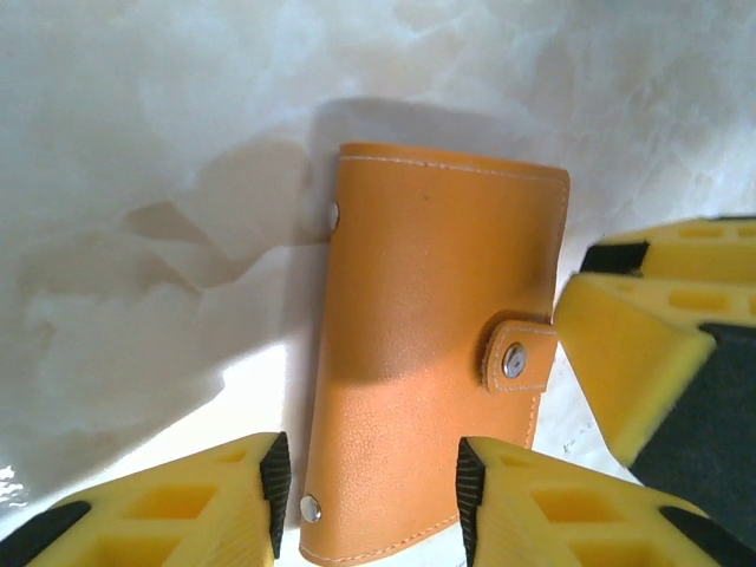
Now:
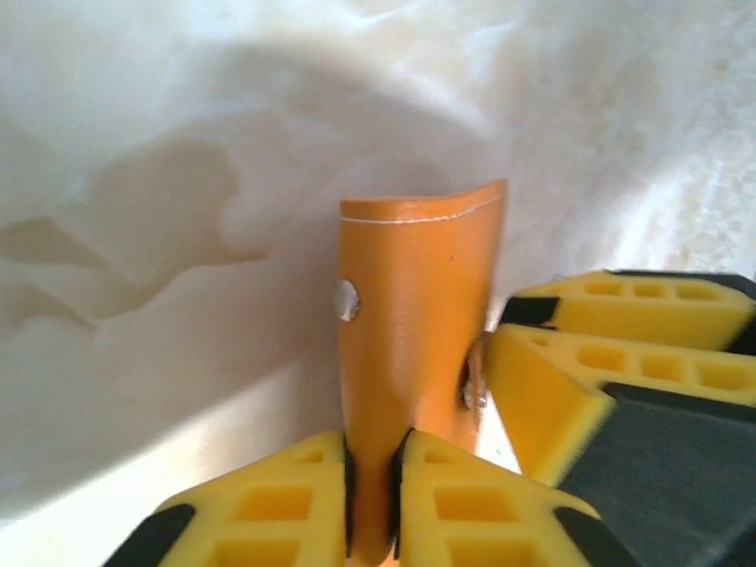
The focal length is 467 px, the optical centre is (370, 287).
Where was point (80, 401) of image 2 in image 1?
[189, 356]
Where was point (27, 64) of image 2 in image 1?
[159, 85]
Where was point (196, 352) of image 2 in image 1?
[279, 321]
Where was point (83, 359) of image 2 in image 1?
[191, 321]
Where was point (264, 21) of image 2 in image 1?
[332, 40]
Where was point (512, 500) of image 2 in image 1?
on the gripper
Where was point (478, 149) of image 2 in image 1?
[526, 144]
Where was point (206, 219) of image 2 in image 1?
[287, 205]
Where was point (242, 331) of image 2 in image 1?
[317, 305]
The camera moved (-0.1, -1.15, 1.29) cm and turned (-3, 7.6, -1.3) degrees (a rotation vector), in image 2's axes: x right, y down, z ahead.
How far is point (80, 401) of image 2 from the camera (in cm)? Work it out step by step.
Match in image 1: (189, 356)
Lens distortion: small
Without the rotation = (189, 356) rotated by (3, -7.6, 1.3) degrees = (114, 330)
Disparity in y = 330 − 401 = -71 px
Pixels from centre = 330 − 287 = 43 px
Depth = (focal length × move down − pixels from centre × move ahead) ÷ disparity = (467 × (-1.15) − 43 × 1.29) ÷ (-71) = (-537.05 − 55.47) ÷ (-71) = -592.52 ÷ (-71) = 8.3 cm
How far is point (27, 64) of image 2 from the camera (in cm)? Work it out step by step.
Match in image 1: (159, 85)
Lens distortion: small
Without the rotation = (159, 85) rotated by (3, -7.6, 1.3) degrees = (78, 33)
Disparity in x = 78 − 27 = 51 px
Pixels from centre = 78 − 370 = -292 px
Depth = (focal length × move right − pixels from centre × move ahead) ÷ disparity = (467 × (-0.1) − (-292) × 1.29) ÷ 51 = (-46.7 − (-376.68)) ÷ 51 = 329.98 ÷ 51 = 6.5 cm
